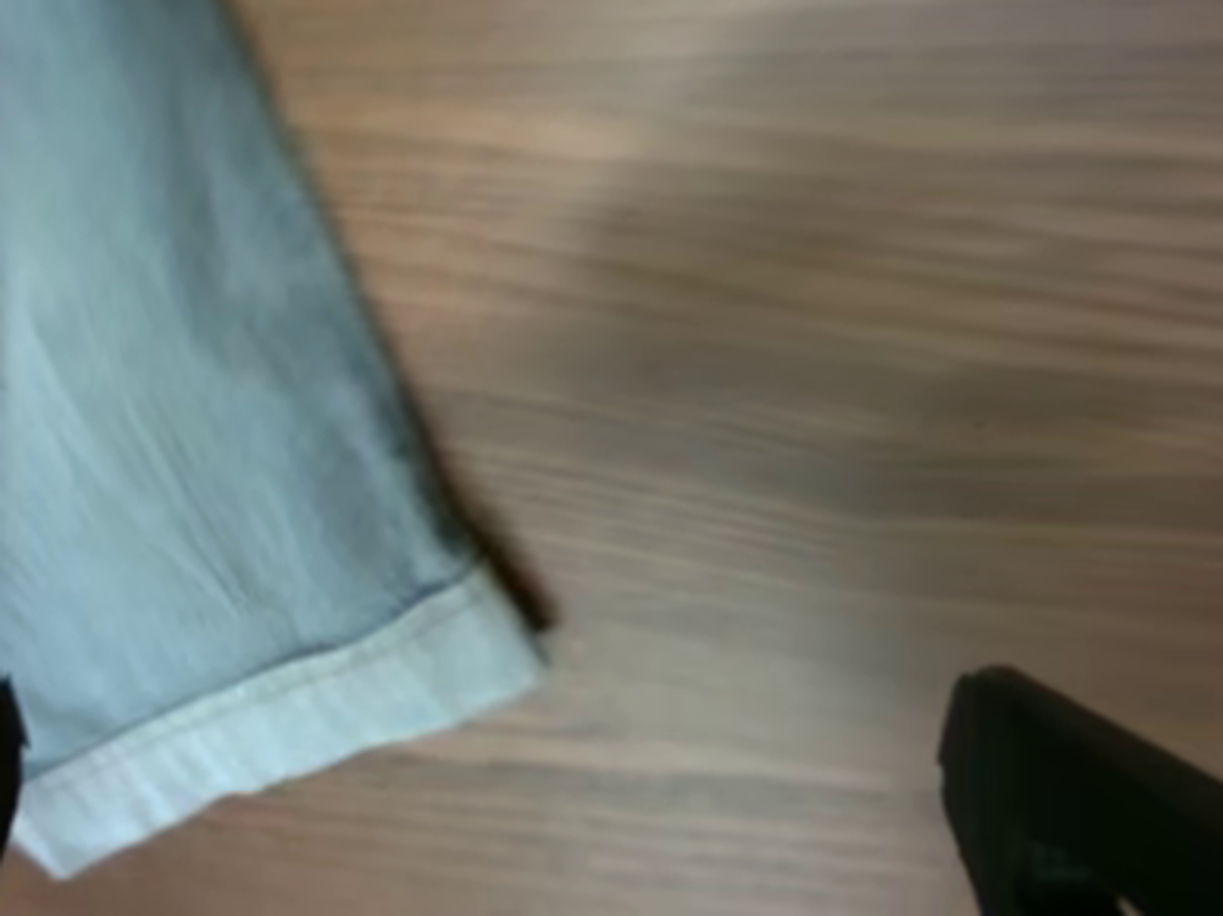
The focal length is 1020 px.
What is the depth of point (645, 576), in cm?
26.1
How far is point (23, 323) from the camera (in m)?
0.29
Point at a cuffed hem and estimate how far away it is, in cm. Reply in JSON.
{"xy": [395, 686], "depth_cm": 29.1}
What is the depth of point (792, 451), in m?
0.24
